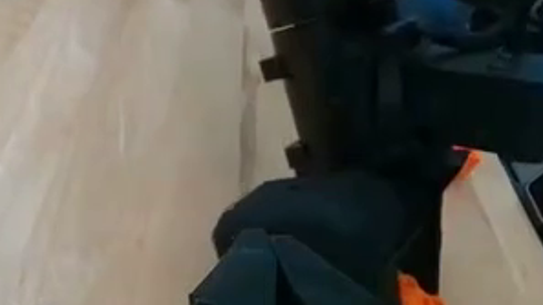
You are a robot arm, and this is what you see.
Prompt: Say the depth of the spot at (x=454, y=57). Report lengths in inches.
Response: Its depth is about 9.4 inches.

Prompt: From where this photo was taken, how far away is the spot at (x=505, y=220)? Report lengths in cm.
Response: 44.4 centimetres, roughly.

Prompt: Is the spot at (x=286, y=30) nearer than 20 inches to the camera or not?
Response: Yes

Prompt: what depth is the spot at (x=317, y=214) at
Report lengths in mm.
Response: It's roughly 206 millimetres from the lens.

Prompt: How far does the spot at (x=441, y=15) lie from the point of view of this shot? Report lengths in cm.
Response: Looks like 24.3 centimetres.

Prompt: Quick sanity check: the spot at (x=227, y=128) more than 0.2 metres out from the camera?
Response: Yes

